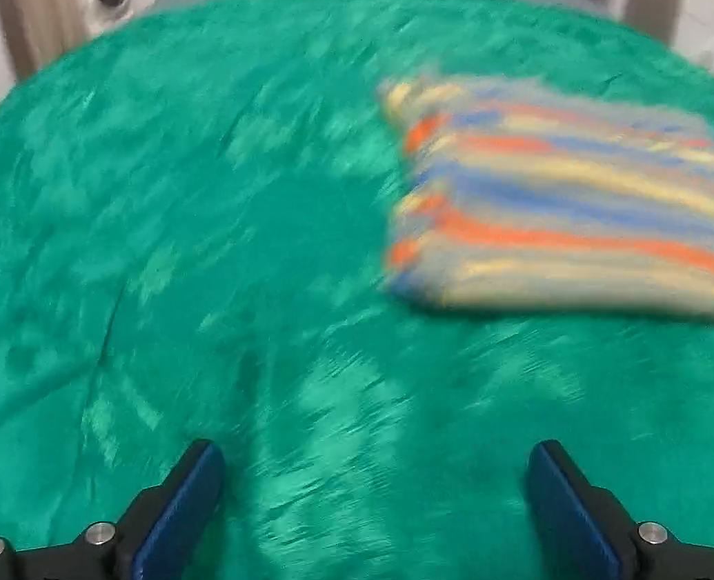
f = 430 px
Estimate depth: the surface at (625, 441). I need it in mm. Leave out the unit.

116

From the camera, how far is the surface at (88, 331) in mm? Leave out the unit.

155

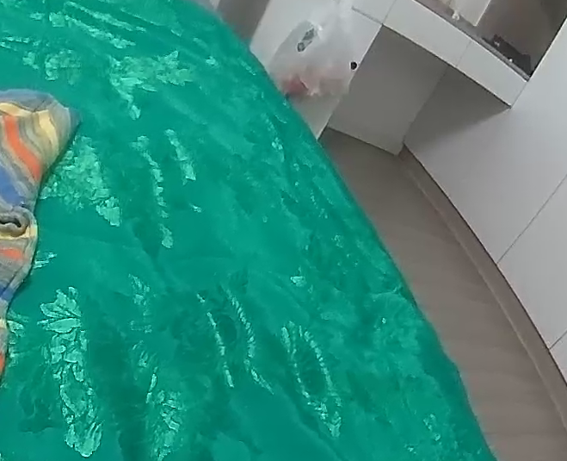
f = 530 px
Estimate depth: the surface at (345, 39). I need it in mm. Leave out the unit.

1728

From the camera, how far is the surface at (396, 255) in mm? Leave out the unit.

1842

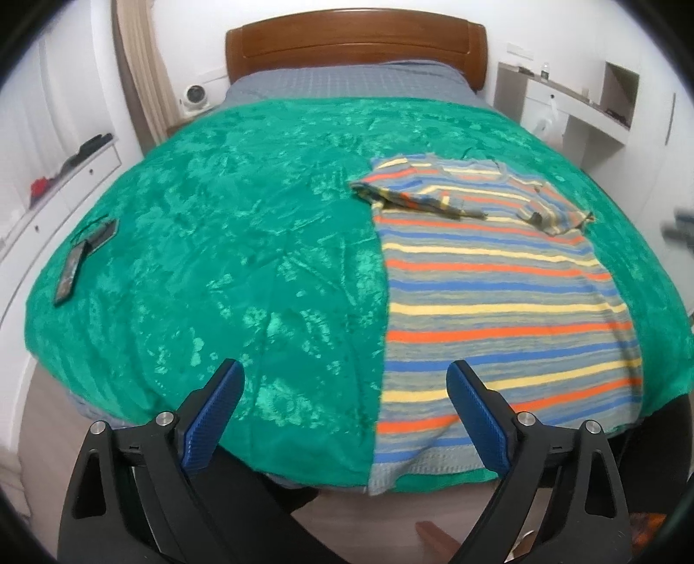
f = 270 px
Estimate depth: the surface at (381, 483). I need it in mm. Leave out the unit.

170

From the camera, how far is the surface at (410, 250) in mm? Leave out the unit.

294

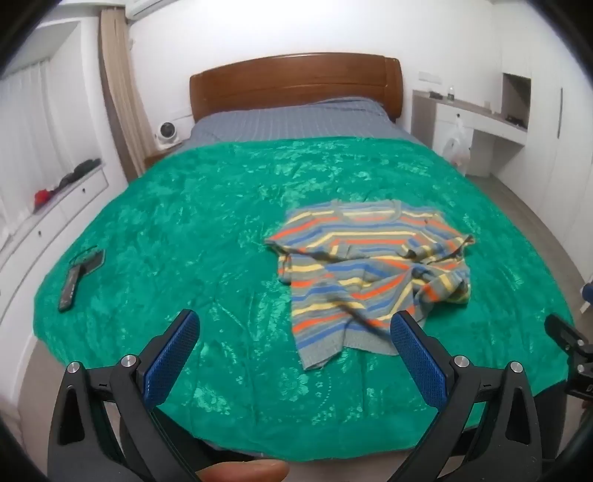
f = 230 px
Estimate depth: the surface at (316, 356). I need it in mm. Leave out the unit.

277

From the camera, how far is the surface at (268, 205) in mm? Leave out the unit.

592

